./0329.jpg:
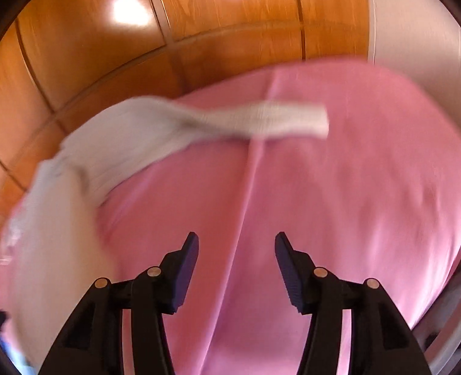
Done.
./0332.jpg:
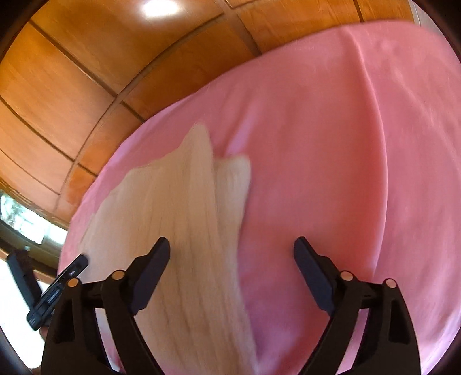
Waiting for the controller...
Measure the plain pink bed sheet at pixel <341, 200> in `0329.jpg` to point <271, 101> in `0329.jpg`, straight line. 8.0 in.
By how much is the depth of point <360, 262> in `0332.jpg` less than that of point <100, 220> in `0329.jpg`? 4.8 in.
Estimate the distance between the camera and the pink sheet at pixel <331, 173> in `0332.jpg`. 4.9 in.
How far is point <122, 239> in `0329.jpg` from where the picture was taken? 7.2 in.
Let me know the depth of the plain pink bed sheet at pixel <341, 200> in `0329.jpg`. 6.9 in.
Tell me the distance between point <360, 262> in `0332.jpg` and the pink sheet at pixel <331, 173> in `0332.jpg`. 2.8 in.
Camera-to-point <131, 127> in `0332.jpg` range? 18.8 in.
